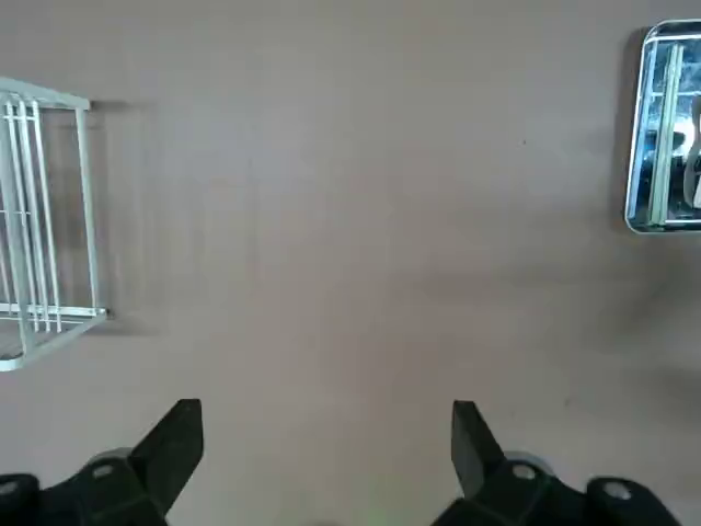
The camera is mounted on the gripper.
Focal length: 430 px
Give me the range from the camera to pixel (574, 352). Measure in m.
approximately 0.630 m
depth from camera for the box at pixel (663, 125)
Measure in m.
approximately 0.560 m
I'd like to know the distance between pixel (670, 361) and the box at pixel (663, 125). Measure in m.
approximately 0.341 m
